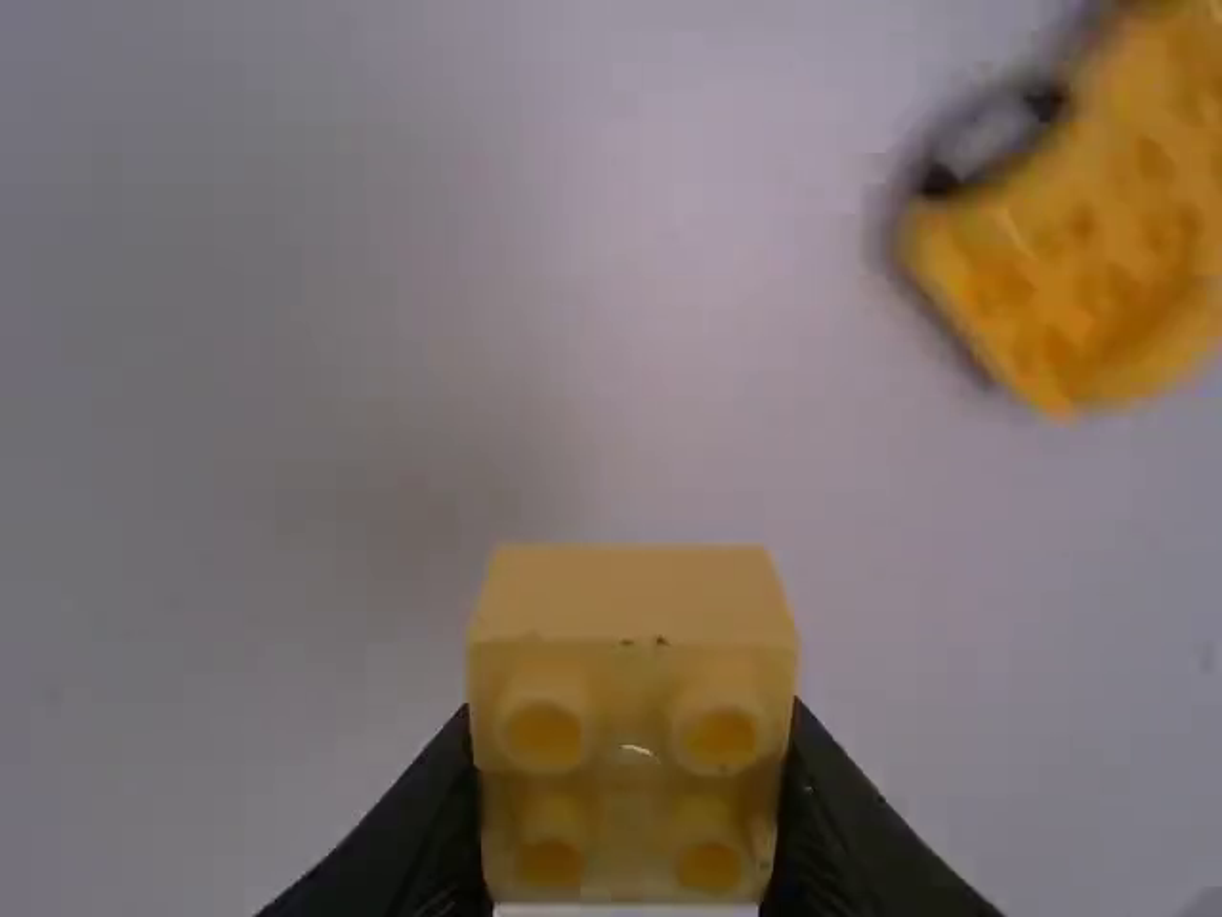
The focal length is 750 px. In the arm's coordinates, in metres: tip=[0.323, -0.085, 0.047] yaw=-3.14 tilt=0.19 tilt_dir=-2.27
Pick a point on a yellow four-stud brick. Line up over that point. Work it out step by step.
Yellow four-stud brick: at (634, 598)
Where the gripper would land: (631, 736)
Offset right in the image: about 0.000 m
Offset up in the image: about 0.022 m
Image right, in the arm's axes = (cos(yaw), sin(yaw)) = (cos(-3.14), sin(-3.14)) = (-1.000, -0.002)
Image up, in the arm's axes = (-sin(yaw), cos(yaw)) = (0.002, -1.000)
Move = offset right * image right + offset up * image up = 0.000 * (-1.000, -0.002) + 0.022 * (0.002, -1.000) = (0.000, -0.022) m
Goal = tip + move = (0.323, -0.085) + (0.000, -0.022) = (0.323, -0.107) m
Distance to move = sqrt(0.000^2 + (-0.022)^2) = 0.022 m
Lined up before the move (within 0.02 m)? 0.022 >= 0.02, so no
